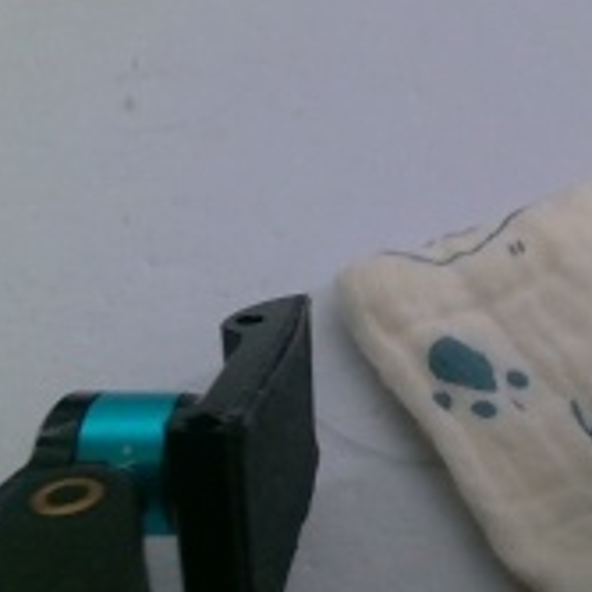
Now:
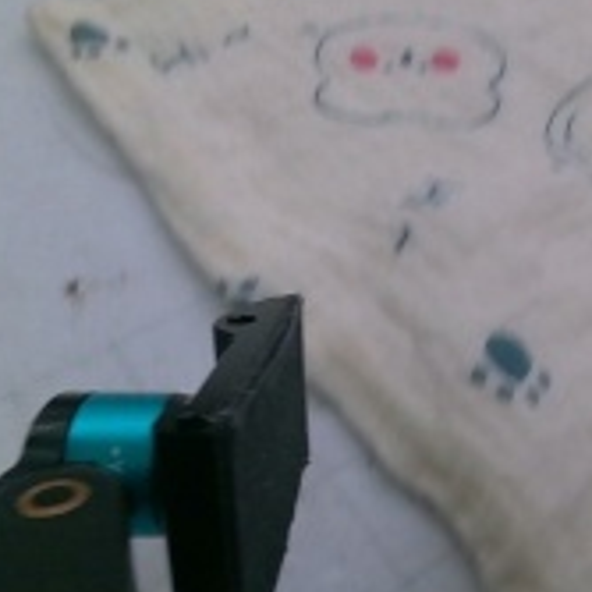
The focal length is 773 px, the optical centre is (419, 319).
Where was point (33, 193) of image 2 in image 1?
hidden
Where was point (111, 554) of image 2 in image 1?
on the gripper
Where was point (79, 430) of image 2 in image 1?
on the gripper
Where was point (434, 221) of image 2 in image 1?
out of view
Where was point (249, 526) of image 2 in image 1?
on the gripper
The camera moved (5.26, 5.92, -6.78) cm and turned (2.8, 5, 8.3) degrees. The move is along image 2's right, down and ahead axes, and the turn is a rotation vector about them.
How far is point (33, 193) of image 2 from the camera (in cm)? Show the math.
Match in image 1: hidden, so can't triangulate
Depth by eye: about 17.6 cm
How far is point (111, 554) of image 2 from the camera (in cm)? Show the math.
Match in image 1: it moves with the camera, so can't triangulate
Depth by eye: about 6.0 cm
